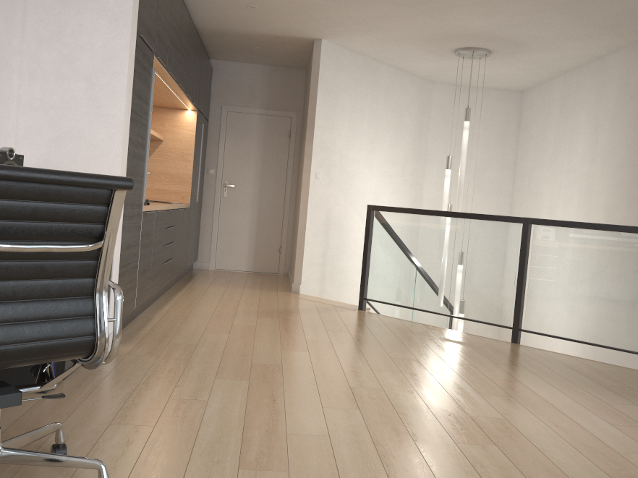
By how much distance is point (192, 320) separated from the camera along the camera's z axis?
4.89 m

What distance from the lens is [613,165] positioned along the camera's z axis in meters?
6.09

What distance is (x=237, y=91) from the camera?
8.24 m

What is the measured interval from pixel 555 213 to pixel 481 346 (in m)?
3.00

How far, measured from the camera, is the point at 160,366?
3.55 m

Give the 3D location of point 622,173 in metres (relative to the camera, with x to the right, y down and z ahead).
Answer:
(2.81, -0.60, 5.92)

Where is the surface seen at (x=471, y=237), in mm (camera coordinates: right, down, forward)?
(1282, -13, 5369)

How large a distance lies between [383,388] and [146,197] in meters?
4.38

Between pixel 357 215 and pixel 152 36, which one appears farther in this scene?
pixel 357 215

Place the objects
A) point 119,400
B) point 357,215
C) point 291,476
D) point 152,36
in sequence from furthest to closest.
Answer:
point 357,215 → point 152,36 → point 119,400 → point 291,476

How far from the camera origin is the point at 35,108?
3.67 metres

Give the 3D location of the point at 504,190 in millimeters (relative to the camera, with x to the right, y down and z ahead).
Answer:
(2486, -650, 8576)

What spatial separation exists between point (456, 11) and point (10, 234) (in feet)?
15.2

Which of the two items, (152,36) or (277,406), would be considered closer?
(277,406)

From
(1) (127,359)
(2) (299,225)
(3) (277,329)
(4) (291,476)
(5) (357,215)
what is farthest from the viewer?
(5) (357,215)

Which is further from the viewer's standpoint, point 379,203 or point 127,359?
point 379,203

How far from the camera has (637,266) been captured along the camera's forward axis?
4529 millimetres

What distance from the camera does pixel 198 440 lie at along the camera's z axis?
2.53 m

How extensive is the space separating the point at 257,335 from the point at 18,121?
2.07 m

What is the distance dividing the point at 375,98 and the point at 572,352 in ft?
11.6

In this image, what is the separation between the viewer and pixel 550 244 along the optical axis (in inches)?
194

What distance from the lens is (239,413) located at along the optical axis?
289 centimetres

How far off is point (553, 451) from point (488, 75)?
19.3 ft
